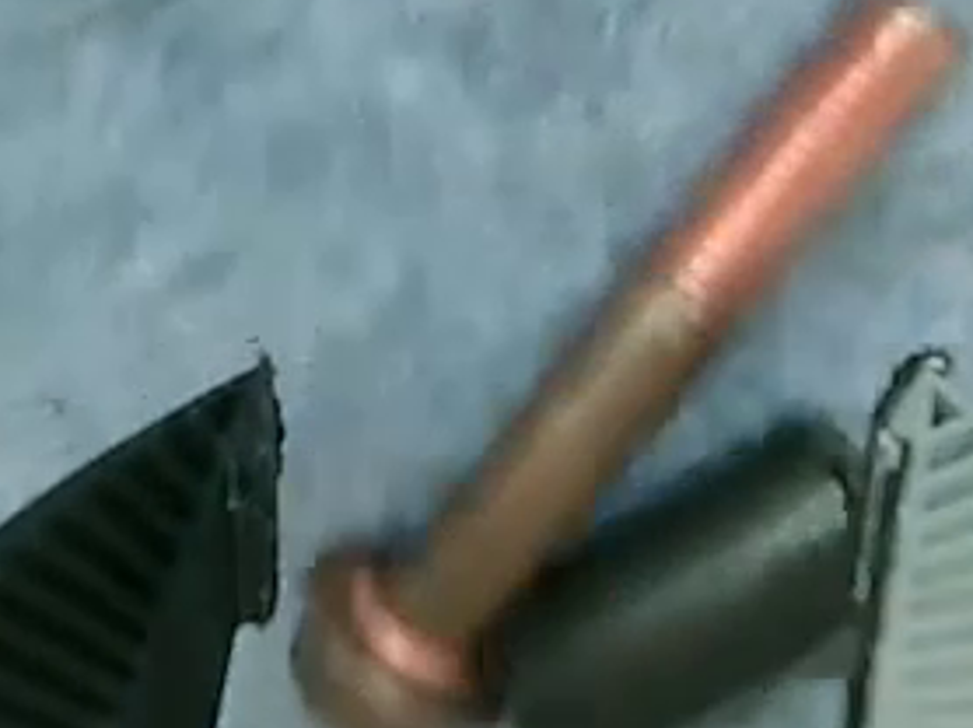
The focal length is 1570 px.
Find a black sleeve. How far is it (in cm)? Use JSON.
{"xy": [687, 607], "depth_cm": 13.1}
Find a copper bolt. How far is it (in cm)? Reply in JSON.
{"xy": [652, 351], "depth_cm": 12.9}
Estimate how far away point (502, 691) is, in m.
0.14
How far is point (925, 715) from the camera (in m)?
0.09
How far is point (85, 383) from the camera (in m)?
0.14
